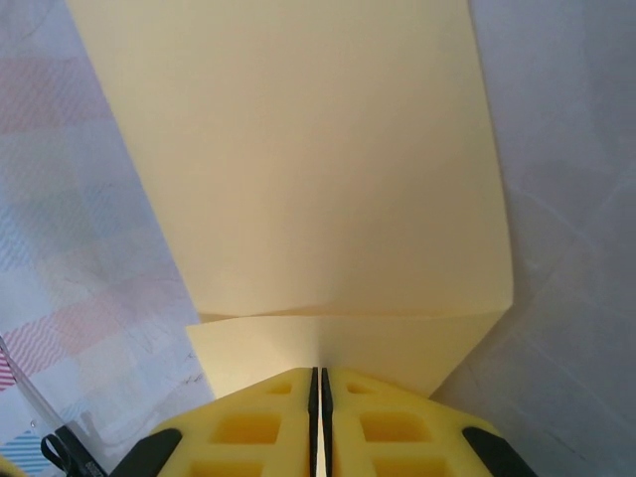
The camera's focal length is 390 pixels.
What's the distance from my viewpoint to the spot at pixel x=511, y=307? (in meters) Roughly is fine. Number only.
0.06
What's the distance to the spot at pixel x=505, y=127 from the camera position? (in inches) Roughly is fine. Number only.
2
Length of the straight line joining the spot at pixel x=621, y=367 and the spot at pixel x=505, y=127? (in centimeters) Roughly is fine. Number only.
4
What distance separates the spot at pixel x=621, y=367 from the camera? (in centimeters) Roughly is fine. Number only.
5
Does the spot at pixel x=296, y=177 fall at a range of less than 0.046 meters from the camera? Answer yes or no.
No
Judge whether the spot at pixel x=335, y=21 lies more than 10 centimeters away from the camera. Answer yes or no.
No
